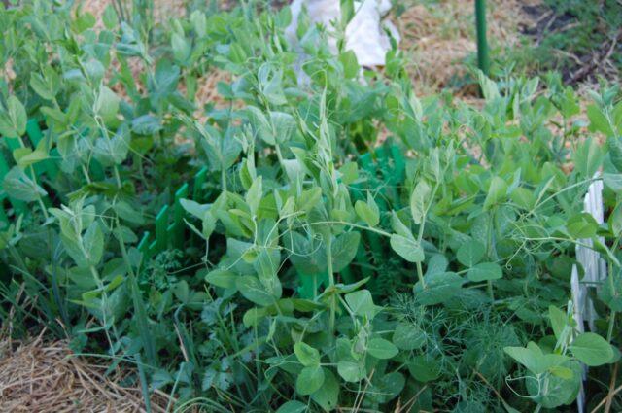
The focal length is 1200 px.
measured depth of the green pea leaf seen at (437, 288):
1.8 m
